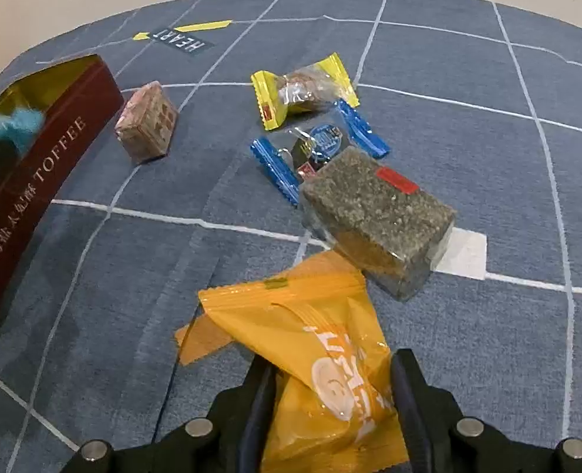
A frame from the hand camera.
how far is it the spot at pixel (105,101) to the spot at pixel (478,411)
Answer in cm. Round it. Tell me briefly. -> Roughly 32 centimeters.
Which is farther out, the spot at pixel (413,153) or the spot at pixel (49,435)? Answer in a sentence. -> It's the spot at pixel (413,153).
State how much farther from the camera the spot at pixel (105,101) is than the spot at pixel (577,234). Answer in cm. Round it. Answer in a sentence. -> The spot at pixel (105,101) is farther by 11 centimeters.
